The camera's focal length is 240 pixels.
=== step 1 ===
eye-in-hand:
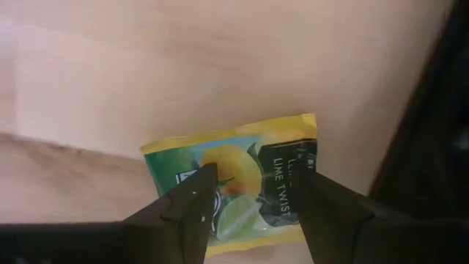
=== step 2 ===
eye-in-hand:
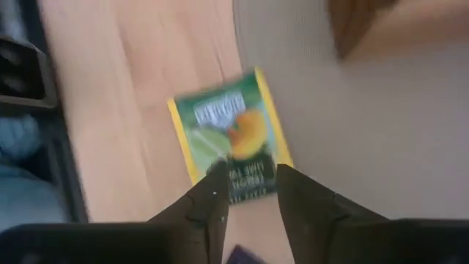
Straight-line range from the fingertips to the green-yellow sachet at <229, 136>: 4.6 centimetres.
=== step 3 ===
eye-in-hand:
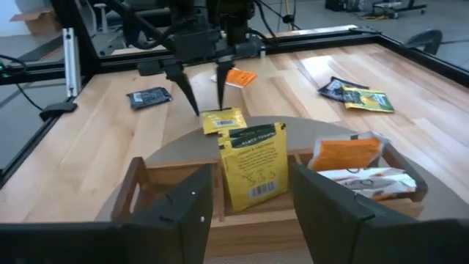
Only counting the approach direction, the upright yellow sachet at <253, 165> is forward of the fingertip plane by 10.2 centimetres.
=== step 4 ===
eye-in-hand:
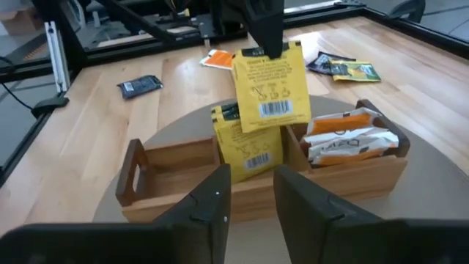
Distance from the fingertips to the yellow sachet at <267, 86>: 12.5 centimetres.
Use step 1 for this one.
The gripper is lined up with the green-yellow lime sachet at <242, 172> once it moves 0.6 centimetres to the left and 0.3 centimetres up.
